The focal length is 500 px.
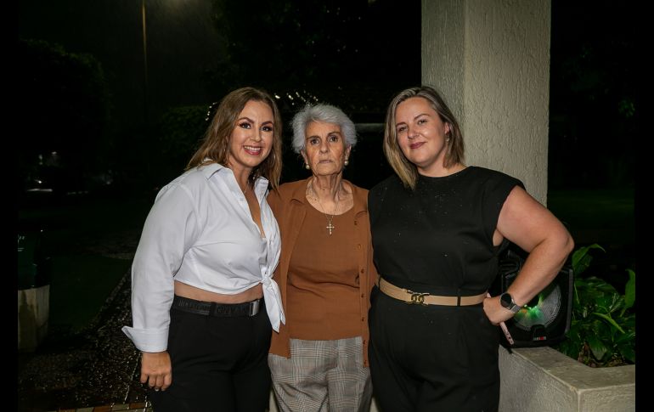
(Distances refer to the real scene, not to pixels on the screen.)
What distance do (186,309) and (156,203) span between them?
49 cm

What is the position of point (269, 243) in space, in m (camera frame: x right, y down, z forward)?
(-0.29, 0.19, 2.52)

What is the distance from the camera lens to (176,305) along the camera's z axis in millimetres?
2244

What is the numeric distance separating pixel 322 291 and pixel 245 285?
1.76 ft

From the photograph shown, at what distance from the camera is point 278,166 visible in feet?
9.54

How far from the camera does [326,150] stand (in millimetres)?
2873

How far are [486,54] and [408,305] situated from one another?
1.71m

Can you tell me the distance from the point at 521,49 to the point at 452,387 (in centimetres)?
214

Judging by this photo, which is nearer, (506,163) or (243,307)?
(243,307)

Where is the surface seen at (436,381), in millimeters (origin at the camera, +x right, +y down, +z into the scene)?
(489, 787, 2229)

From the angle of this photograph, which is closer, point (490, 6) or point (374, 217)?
point (374, 217)

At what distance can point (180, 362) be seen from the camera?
2.22m

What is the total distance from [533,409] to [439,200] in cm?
134

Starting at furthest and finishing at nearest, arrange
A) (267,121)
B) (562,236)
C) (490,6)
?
(490,6)
(267,121)
(562,236)

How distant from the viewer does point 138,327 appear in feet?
6.98

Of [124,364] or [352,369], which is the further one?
[124,364]

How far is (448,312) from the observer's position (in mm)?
2225

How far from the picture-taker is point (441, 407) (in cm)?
221

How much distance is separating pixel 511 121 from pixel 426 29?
0.89 m

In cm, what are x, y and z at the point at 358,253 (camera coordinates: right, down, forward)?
(17, 26, 271)

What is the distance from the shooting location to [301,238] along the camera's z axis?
2.78m

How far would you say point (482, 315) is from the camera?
2.26 metres

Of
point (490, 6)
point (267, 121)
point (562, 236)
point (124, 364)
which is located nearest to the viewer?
point (562, 236)
